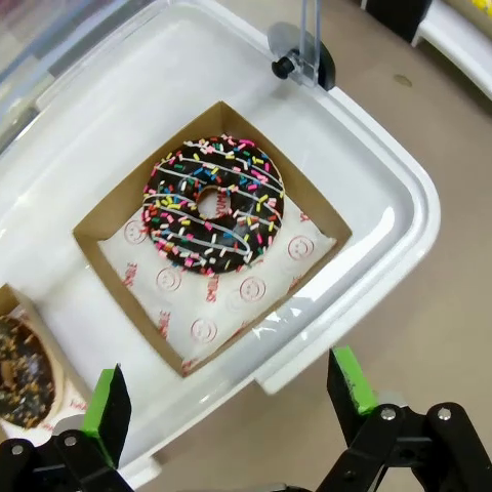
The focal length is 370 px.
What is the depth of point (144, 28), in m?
0.29
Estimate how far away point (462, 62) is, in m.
0.22
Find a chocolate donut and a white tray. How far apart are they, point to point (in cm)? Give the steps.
Chocolate donut: pixel (218, 245), depth: about 22.2 cm
White tray: pixel (136, 89), depth: about 29.0 cm
Difference across the image: about 15.0 cm
Depth difference = 29.0 - 22.2 = 6.8 cm
Straight-line distance = sqrt(difference across the image^2 + depth difference^2) = sqrt(15.0^2 + 6.8^2) = 16.5 cm
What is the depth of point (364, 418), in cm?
9.5
